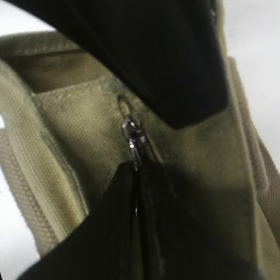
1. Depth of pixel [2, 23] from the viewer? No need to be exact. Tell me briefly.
The depth is 0.32 metres.
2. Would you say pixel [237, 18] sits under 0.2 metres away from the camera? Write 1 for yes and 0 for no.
0
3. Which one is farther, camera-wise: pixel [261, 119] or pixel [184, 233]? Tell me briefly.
Pixel [261, 119] is the more distant one.
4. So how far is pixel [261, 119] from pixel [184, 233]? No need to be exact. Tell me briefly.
Just about 0.24 metres.
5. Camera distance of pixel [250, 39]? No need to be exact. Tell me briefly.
Somewhere near 0.30 metres.
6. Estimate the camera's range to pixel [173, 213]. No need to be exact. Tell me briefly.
It's 0.08 metres away.
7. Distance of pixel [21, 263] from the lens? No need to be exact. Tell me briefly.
Around 0.28 metres.
